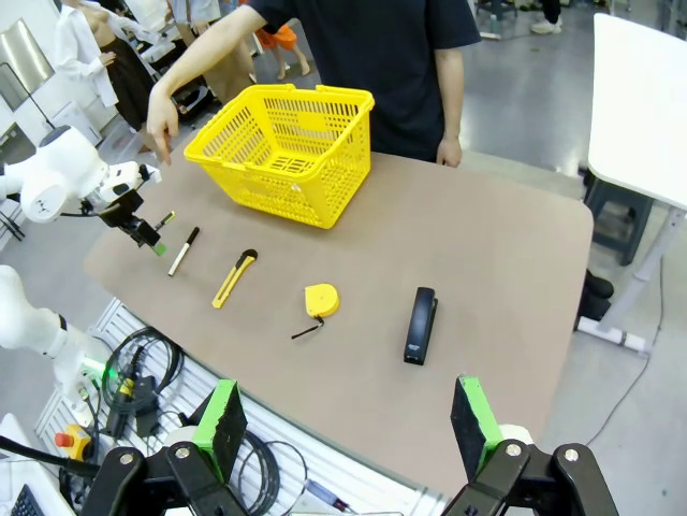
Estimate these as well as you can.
Q1. What depth does the camera see pixel <24, 409> at in m? Leave out the unit.
A1. 1.82

Q2. Who's closer to the camera, pixel <336, 256> or pixel <28, 290>?
A2. pixel <336, 256>

Q3. Tell me the distance from the viewpoint to pixel <73, 248>. In m, please. Leave out the unit.
A3. 2.54

